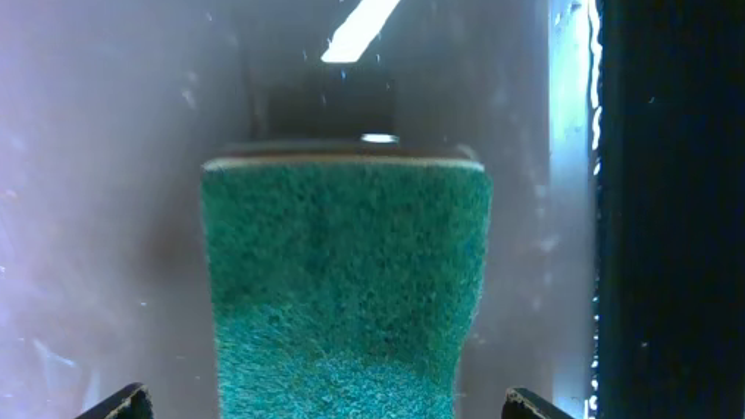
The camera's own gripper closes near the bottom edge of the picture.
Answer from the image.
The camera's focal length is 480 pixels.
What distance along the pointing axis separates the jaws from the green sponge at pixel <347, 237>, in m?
0.012 m.
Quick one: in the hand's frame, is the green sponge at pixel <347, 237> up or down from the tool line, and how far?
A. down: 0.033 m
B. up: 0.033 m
B. up: 0.033 m
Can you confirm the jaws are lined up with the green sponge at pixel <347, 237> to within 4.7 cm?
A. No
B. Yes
B. Yes
